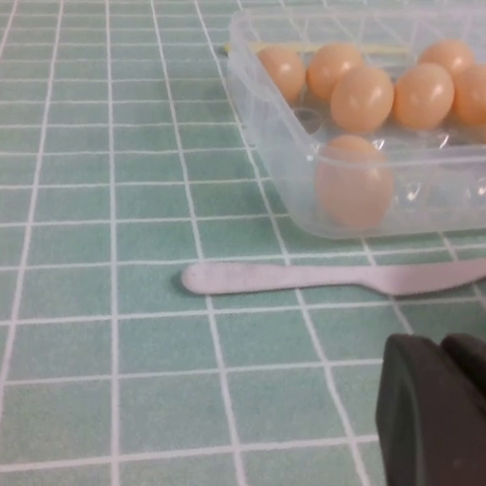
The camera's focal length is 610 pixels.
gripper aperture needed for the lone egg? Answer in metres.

0.042 m

